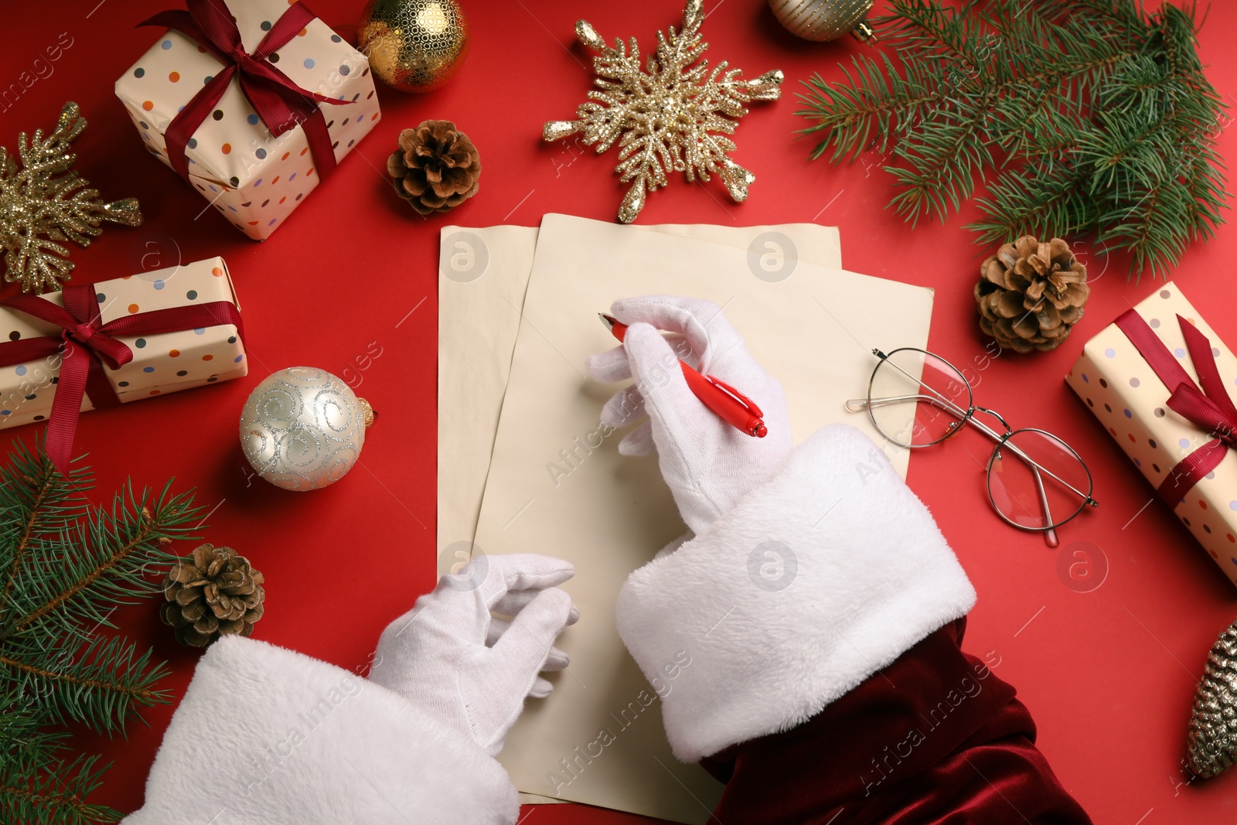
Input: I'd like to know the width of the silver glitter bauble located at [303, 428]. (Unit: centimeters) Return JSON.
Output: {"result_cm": 7}
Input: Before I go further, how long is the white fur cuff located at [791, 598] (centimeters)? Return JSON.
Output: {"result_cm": 16}
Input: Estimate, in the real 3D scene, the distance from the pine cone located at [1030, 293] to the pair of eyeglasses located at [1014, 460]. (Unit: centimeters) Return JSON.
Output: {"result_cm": 10}
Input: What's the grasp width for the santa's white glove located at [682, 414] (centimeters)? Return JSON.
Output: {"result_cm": 9}
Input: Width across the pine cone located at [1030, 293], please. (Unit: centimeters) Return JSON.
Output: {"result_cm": 7}
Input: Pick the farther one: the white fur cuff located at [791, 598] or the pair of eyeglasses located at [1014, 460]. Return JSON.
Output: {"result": "pair of eyeglasses"}
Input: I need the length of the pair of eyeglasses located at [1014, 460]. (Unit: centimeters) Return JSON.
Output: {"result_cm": 15}
